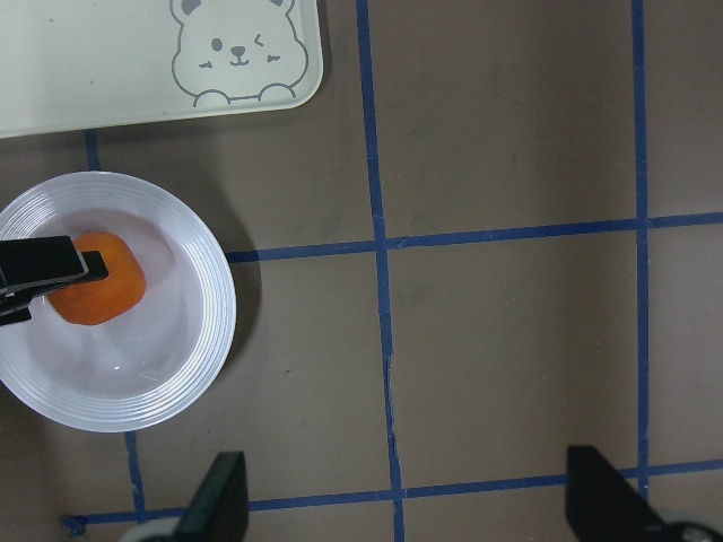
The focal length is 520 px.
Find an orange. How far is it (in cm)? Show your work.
Position in the image: (88, 304)
Edge pixels: (82, 323), (121, 240)
Apparent size = √((121 - 82)² + (323 - 240)²) = 92 px
Physical size ≈ 7.1 cm
Depth = focal length × physical size / apparent size = 520 × 7.1 / 92 = 40.1 cm
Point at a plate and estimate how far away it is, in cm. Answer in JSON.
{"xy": [124, 373], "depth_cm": 47.0}
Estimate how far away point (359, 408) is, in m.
0.491
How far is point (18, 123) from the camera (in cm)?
44.7
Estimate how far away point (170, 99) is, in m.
0.449
